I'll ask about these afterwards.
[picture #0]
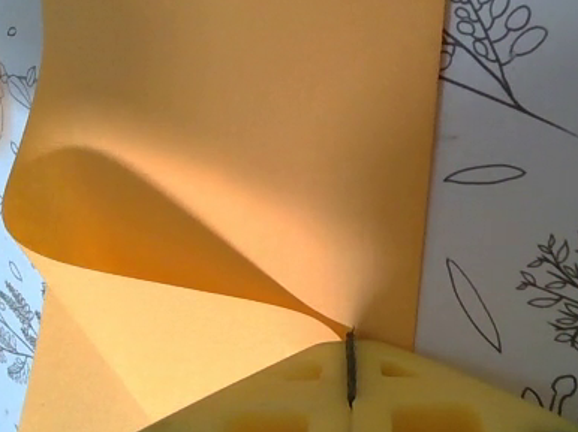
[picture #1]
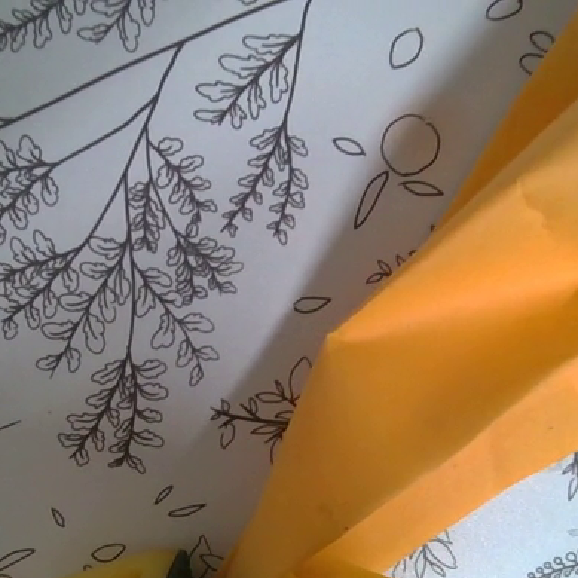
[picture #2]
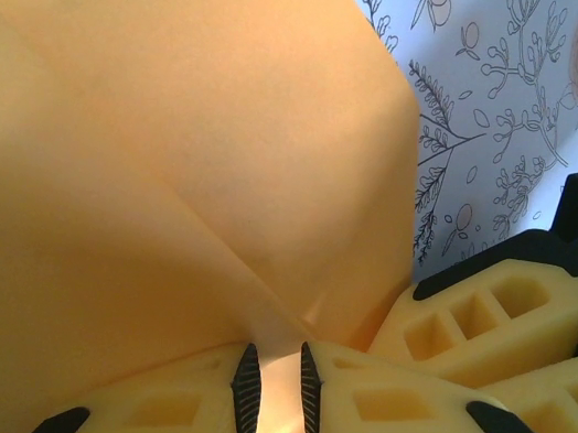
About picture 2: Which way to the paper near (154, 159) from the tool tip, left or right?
left
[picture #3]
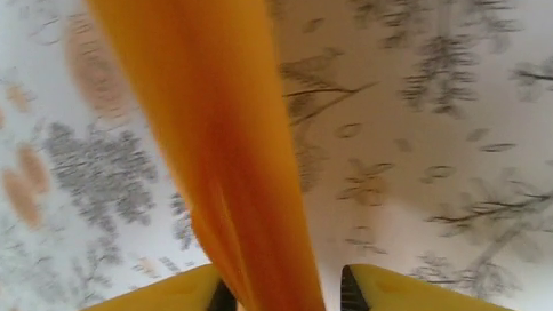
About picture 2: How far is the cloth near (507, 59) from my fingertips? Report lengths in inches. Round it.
about 4 inches
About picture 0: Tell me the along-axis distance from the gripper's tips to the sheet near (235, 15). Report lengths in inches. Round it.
about 1 inch
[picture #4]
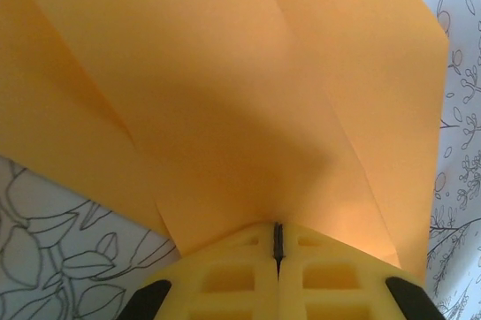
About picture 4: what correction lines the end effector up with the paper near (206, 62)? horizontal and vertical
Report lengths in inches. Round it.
1 inch left; 2 inches up
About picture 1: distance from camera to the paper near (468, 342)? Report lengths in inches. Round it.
about 3 inches
